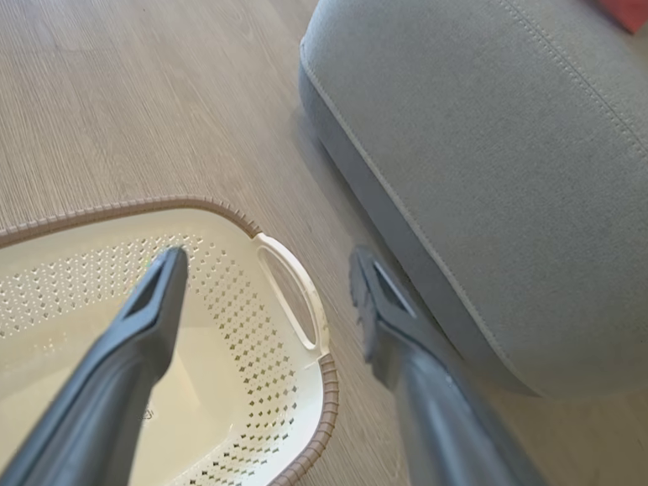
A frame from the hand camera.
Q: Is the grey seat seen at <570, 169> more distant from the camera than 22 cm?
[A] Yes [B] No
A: [A] Yes
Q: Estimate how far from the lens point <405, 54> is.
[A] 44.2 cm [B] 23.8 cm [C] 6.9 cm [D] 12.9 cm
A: [A] 44.2 cm
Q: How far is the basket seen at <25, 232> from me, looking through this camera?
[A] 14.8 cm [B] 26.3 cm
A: [B] 26.3 cm
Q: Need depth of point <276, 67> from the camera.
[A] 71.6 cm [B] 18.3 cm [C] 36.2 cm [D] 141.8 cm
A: [A] 71.6 cm
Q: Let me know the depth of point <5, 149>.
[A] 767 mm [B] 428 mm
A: [B] 428 mm
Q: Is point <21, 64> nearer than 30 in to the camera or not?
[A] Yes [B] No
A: [A] Yes
